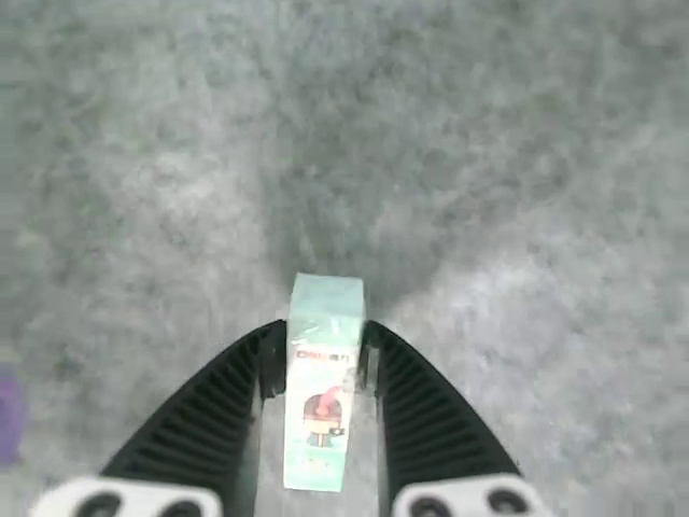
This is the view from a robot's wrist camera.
4 centimetres wide hole, the small mint-green box at (319, 421) pass or not
Return a boolean.
Answer:
true
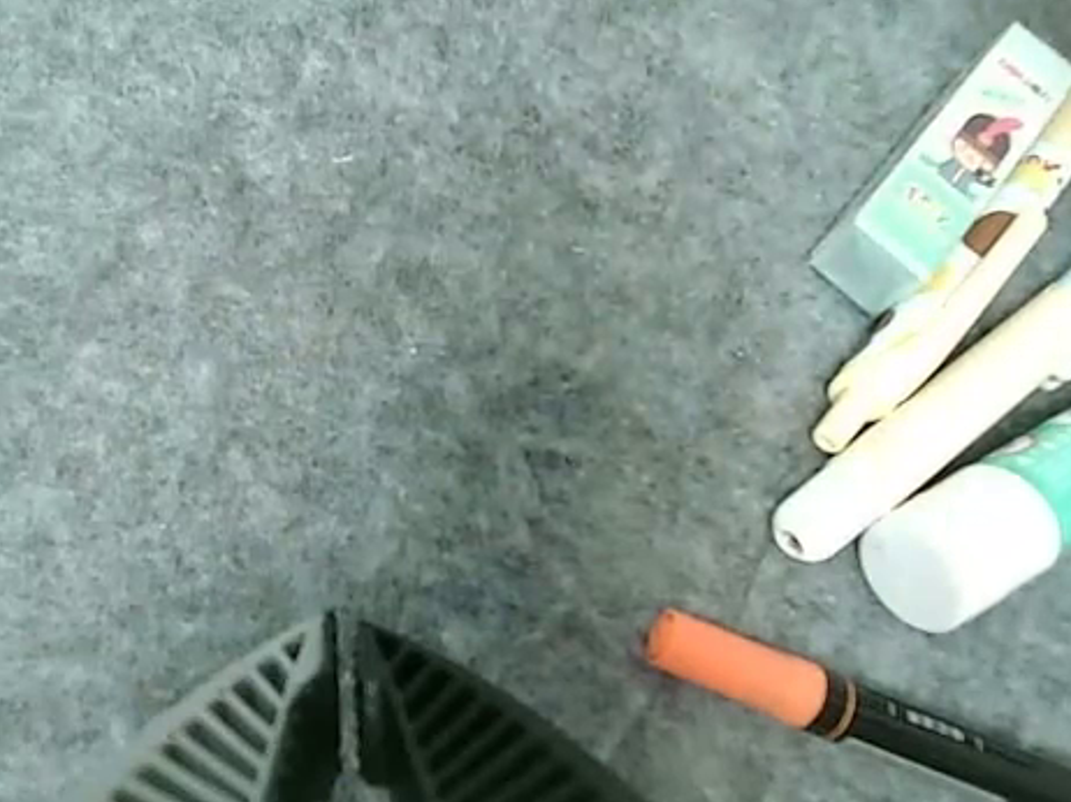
4 centimetres wide hole, the eraser at (949, 163) pass or not
Return a boolean.
Answer:
true
